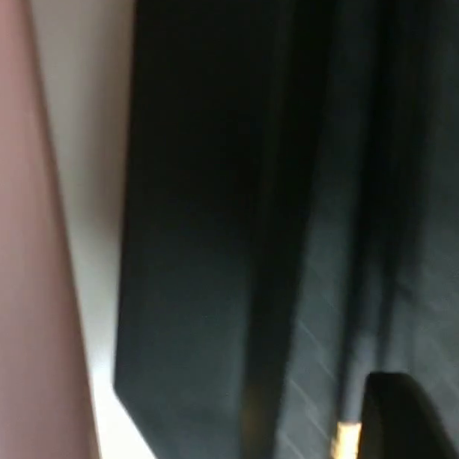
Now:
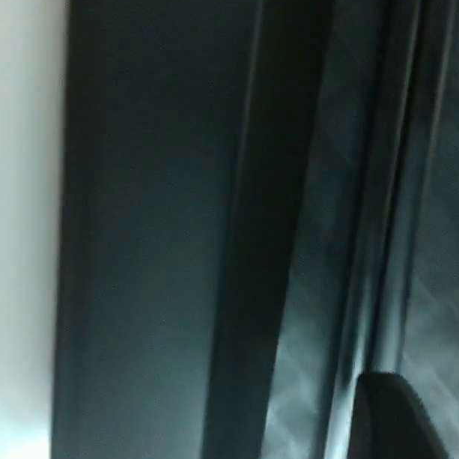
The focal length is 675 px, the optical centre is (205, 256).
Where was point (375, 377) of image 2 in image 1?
on the gripper
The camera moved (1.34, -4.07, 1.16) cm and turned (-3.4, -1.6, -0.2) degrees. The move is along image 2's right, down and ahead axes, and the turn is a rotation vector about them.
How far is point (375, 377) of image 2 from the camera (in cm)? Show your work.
Match in image 1: it moves with the camera, so can't triangulate
Estimated depth ≈ 11.0 cm
